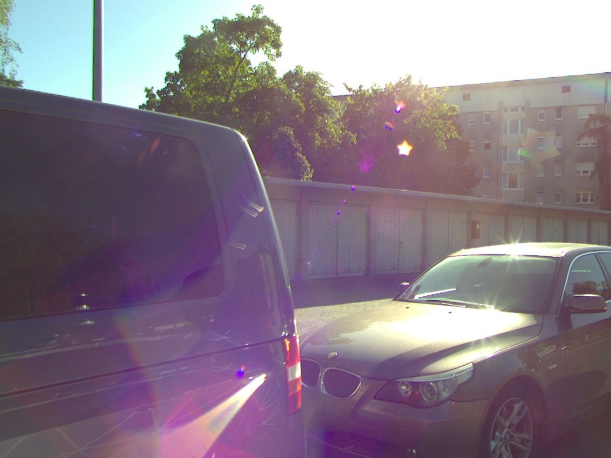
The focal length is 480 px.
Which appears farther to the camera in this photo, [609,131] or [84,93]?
[609,131]

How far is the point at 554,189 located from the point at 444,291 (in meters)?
47.7

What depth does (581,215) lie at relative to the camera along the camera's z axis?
25.2 meters

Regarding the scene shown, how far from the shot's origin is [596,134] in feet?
149

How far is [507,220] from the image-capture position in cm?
2091

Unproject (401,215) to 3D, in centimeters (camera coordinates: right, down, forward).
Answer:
(338, -46, 1676)

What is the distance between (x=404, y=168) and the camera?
94.3 ft

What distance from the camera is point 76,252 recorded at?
1424mm

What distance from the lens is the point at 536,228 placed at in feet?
73.6

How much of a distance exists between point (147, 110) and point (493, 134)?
51.8 m

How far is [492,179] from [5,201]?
5145 centimetres

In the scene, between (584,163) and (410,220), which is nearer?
(410,220)

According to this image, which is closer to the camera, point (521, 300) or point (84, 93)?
point (84, 93)

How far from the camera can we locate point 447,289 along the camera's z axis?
5116 millimetres

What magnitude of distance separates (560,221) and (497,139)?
1056 inches

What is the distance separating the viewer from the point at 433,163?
3090 centimetres

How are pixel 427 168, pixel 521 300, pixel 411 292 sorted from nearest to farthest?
pixel 411 292 → pixel 521 300 → pixel 427 168

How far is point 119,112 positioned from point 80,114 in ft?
0.37

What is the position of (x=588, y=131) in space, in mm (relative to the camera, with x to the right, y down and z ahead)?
(27208, -8985, 45522)

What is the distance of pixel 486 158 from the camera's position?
48773mm

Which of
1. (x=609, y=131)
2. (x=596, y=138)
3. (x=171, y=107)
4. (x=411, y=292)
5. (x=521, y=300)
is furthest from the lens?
(x=596, y=138)

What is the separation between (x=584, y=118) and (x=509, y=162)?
25.0 ft

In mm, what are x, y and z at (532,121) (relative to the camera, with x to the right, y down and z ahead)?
(22540, -10195, 47153)
